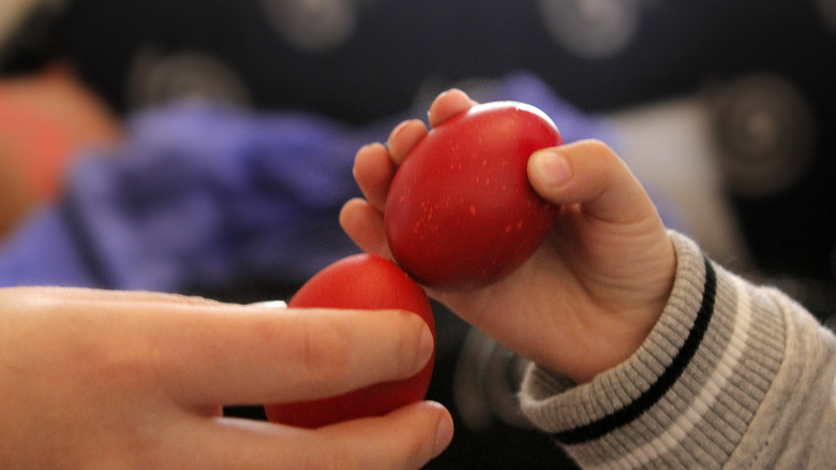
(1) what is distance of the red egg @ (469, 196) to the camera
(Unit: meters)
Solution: The distance between the lens and the red egg @ (469, 196) is 0.210 m.
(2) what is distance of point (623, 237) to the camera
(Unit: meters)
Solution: The distance between the lens and point (623, 237) is 0.248 m.
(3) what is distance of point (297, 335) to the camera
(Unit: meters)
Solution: The distance between the lens and point (297, 335) is 0.166 m.
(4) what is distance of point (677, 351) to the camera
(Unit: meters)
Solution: The distance between the lens and point (677, 351) is 0.235 m.
